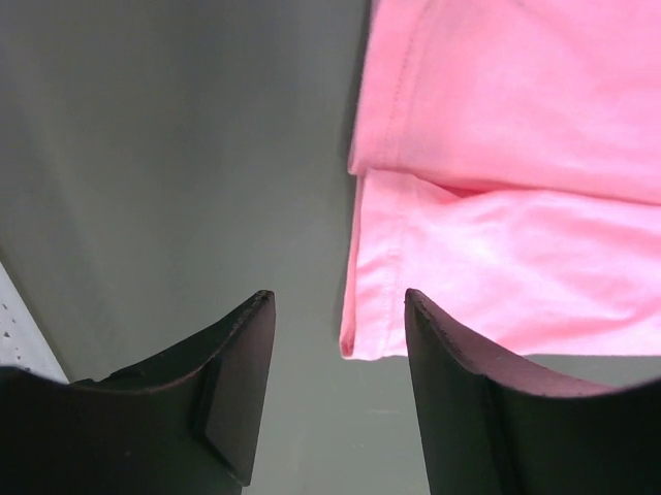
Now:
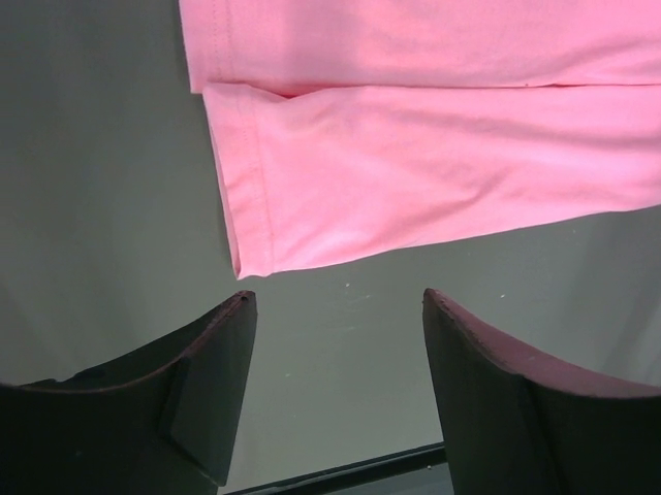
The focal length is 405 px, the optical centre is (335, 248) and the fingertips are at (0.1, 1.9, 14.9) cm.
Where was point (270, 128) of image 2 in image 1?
[421, 219]
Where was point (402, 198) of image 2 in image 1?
[541, 306]
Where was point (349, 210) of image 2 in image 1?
[480, 309]
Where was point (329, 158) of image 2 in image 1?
[476, 256]
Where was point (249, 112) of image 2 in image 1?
[404, 201]
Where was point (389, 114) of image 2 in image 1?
[560, 220]
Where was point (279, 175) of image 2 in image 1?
[416, 266]
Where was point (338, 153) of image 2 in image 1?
[487, 252]
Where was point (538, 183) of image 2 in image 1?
out of view
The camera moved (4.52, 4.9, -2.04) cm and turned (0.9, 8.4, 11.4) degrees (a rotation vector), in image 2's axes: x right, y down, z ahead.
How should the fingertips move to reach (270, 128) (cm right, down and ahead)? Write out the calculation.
In image 1: (421, 219)
Lens distortion: small
Corrected for the turn = (421, 219) rotated by (-0.9, -8.4, -11.4) degrees = (354, 216)
Disparity in y = 216 − 128 = 88 px
Pixels from centre = 216 − 248 = -32 px
Depth = (focal length × move down − pixels from centre × move ahead) ÷ disparity = (405 × 4.9 − (-32) × (-2.04)) ÷ 88 = (1984.5 − 65.28) ÷ 88 = 1919.22 ÷ 88 = 21.8 cm
Right of the camera = (x − centre x) × depth ÷ focal length = (270 − 335) × 21.8 ÷ 405 = -3.5 cm
Down from the camera = (y − centre y) × depth ÷ focal length = (128 − 248) × 21.8 ÷ 405 = -6.5 cm
From the fingertips = (right, down, depth) − fingertips = (-3.5, -6.5, 21.8) − (0.1, 1.9, 14.9) = (-3.6, -8.4, 6.9) cm
Between the fingers? no
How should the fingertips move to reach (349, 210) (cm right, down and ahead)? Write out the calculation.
In image 1: (480, 309)
Lens distortion: small
Corrected for the turn = (480, 309) rotated by (-0.9, -8.4, -11.4) degrees = (426, 290)
Disparity in y = 290 − 210 = 80 px
Pixels from centre = 290 − 248 = 42 px
Depth = (focal length × move down − pixels from centre × move ahead) ÷ disparity = (405 × 4.9 − 42 × (-2.04)) ÷ 80 = (1984.5 − (-85.68)) ÷ 80 = 2070.18 ÷ 80 = 25.9 cm
Right of the camera = (x − centre x) × depth ÷ focal length = (349 − 335) × 25.9 ÷ 405 = 0.9 cm
Down from the camera = (y − centre y) × depth ÷ focal length = (210 − 248) × 25.9 ÷ 405 = -2.4 cm
From the fingertips = (right, down, depth) − fingertips = (0.9, -2.4, 25.9) − (0.1, 1.9, 14.9) = (0.8, -4.3, 11.0) cm
Between the fingers? no
